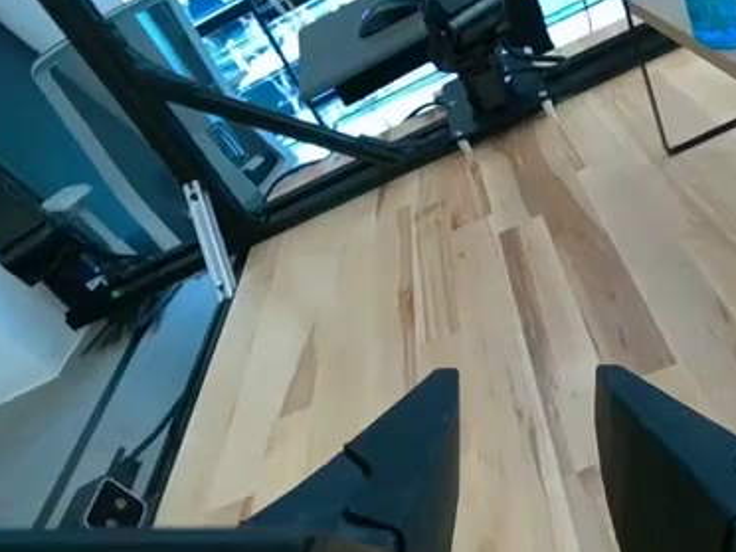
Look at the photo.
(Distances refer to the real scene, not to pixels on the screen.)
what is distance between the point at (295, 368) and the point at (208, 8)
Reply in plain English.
approx 3466 millimeters
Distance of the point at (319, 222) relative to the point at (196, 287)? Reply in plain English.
Somewhere around 177 millimeters.
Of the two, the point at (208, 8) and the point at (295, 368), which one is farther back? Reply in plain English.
That would be the point at (208, 8).
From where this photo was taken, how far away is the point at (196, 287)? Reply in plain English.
Approximately 851 millimeters.
